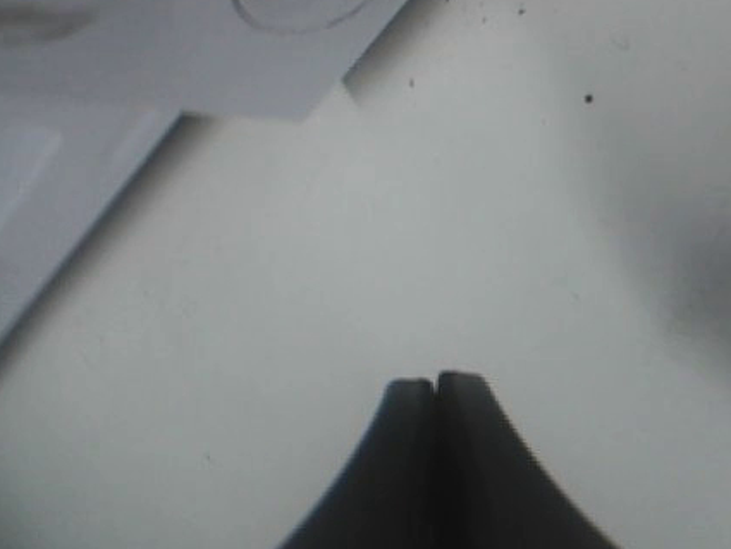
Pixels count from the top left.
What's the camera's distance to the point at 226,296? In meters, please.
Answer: 0.259 m
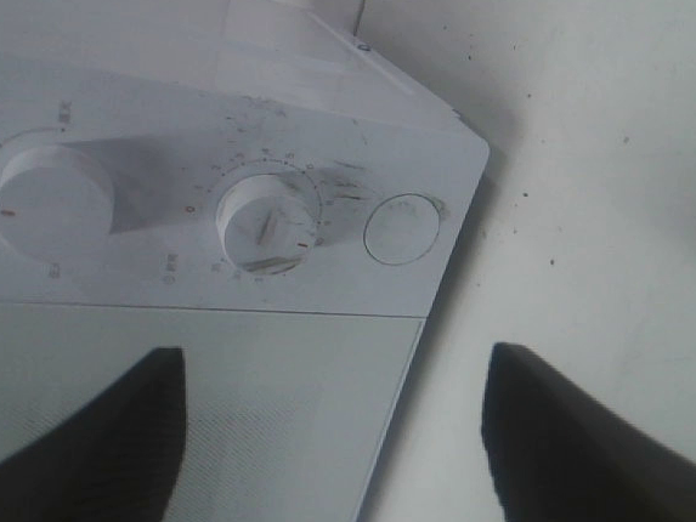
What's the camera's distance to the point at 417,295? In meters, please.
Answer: 0.285 m
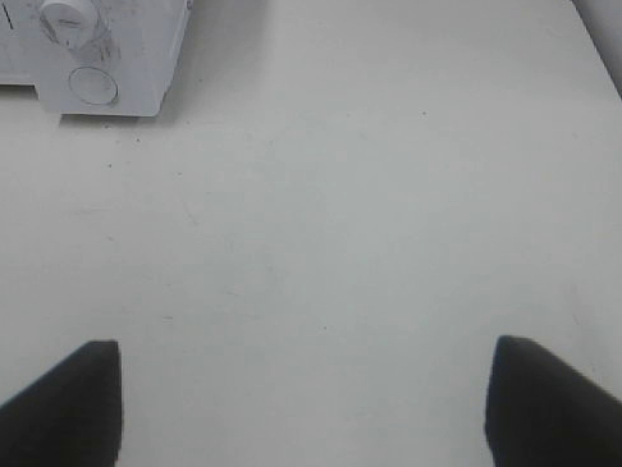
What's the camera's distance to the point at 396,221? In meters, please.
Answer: 0.465 m
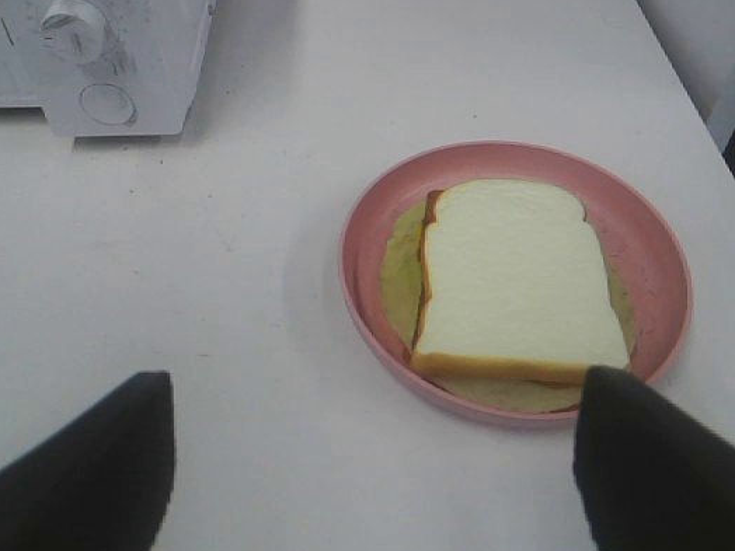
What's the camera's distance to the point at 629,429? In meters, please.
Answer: 0.101 m
